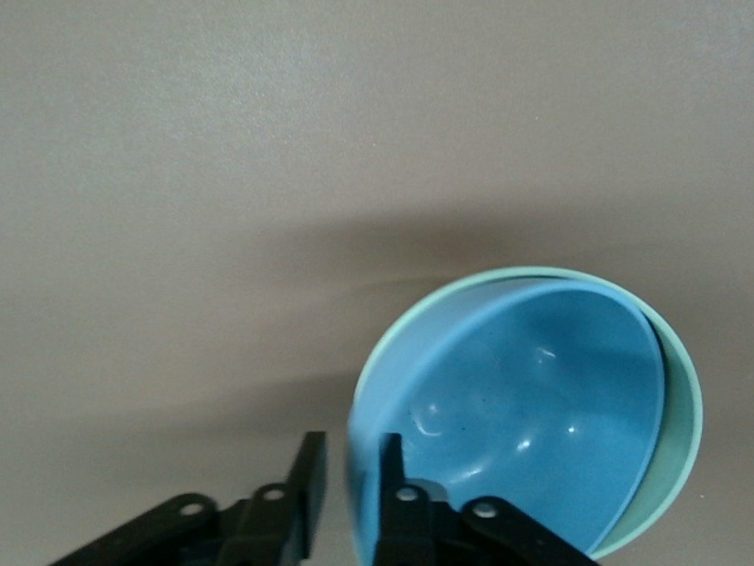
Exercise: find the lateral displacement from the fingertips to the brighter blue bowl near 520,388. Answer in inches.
3.0 in right
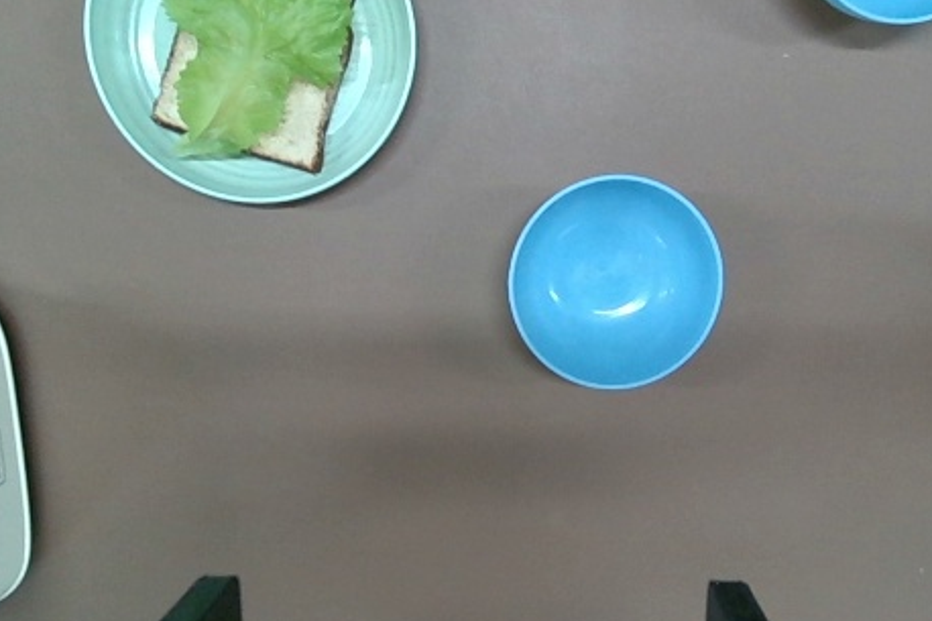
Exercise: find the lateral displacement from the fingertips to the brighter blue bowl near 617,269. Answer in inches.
2.8 in right
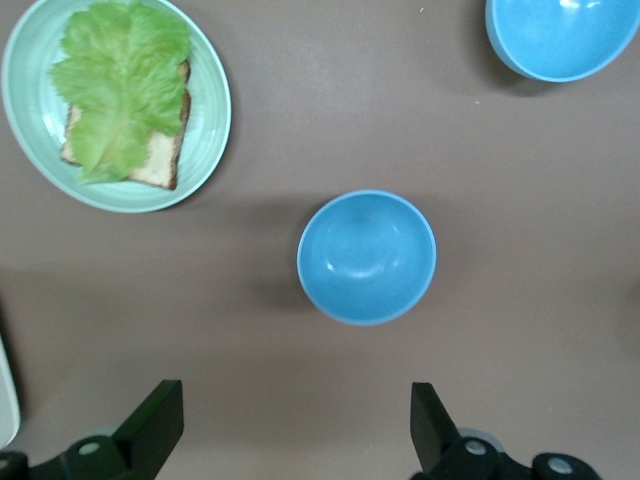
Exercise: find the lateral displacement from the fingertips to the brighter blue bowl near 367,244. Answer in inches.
2.2 in right
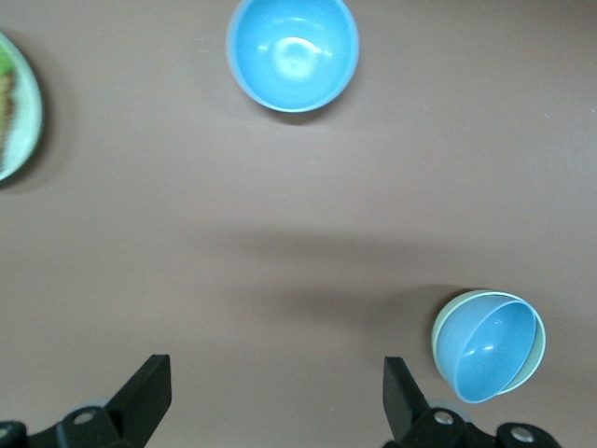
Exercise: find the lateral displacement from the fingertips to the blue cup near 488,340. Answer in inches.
9.8 in right
